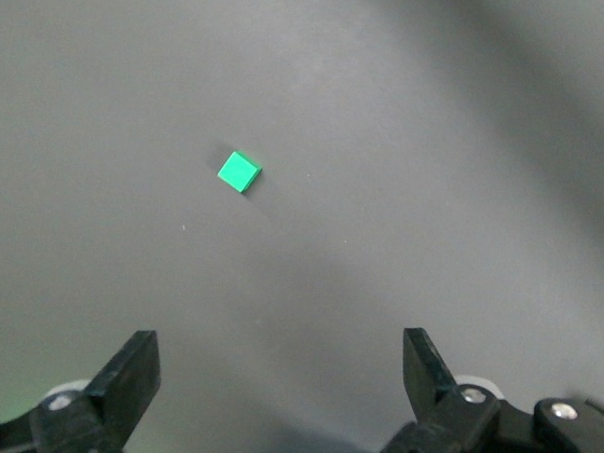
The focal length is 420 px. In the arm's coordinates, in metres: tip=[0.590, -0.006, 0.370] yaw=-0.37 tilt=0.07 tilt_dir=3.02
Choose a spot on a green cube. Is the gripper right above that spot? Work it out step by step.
Green cube: pixel (238, 172)
Going straight down, the gripper lands at: (322, 215)
Offset right in the image ≈ -0.101 m
Offset up in the image ≈ 0.058 m
Image right, in the arm's axes = (cos(yaw), sin(yaw)) = (cos(-0.37), sin(-0.37)) = (0.932, -0.362)
Image up, in the arm's axes = (-sin(yaw), cos(yaw)) = (0.362, 0.932)
Move = offset right × image right + offset up × image up = -0.101 × (0.932, -0.362) + 0.058 × (0.362, 0.932) = (-0.073, 0.091) m
New position = tip + move = (0.590, -0.006) + (-0.073, 0.091) = (0.517, 0.085) m
Length of the move = √((-0.073)² + 0.091²) = 0.117 m
Lined up (within 0.02 m)? 0.117 ≥ 0.02, so no
